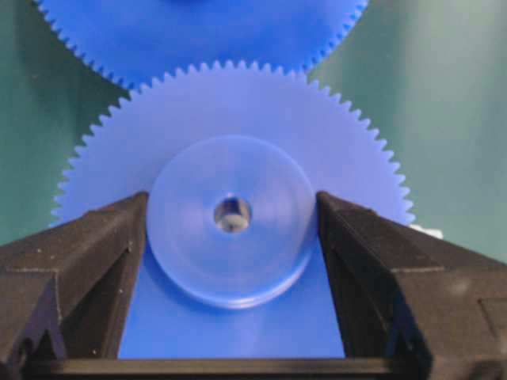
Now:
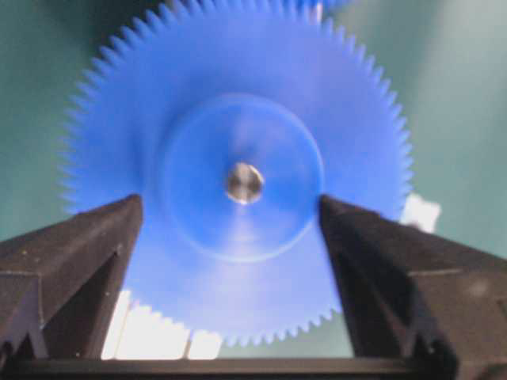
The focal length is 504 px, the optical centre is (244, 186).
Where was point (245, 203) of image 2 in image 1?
moved
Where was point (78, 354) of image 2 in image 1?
on the gripper
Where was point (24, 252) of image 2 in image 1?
on the gripper
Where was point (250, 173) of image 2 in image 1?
moved
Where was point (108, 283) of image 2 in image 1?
on the gripper
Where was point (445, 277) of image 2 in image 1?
on the gripper
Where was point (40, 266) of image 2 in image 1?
on the gripper
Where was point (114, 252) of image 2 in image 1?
on the gripper
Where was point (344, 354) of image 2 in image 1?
hidden
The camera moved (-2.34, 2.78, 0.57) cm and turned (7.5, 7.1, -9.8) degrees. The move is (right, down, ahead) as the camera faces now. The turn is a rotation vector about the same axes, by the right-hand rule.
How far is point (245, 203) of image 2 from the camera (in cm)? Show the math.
Same point in image 1: it moved, so can't triangulate
Estimated depth ≈ 17.7 cm
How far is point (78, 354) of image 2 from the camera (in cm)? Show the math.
Same point in image 1: it moves with the camera, so can't triangulate
Estimated depth ≈ 12.3 cm
